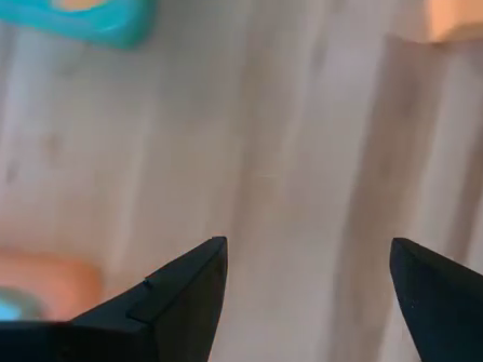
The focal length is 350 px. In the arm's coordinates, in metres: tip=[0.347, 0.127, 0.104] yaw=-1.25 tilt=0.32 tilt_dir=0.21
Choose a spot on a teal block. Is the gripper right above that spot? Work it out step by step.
Teal block: at (113, 24)
Going straight down, the gripper lands at: (293, 219)
Offset right in the picture: about -0.089 m
Offset up in the picture: about 0.098 m
Picture right, in the arm's axes = (cos(yaw), sin(yaw)) = (cos(-1.25), sin(-1.25)) = (0.315, -0.949)
Picture up, in the arm's axes = (-sin(yaw), cos(yaw)) = (0.949, 0.315)
Move = offset right * picture right + offset up * picture up = -0.089 * (0.315, -0.949) + 0.098 * (0.949, 0.315) = (0.065, 0.115) m
Goal = tip + move = (0.347, 0.127) + (0.065, 0.115) = (0.412, 0.242) m
Distance to move = sqrt(0.065^2 + 0.115^2) = 0.132 m
Lined up (within 0.02 m)? 0.132 >= 0.02, so no
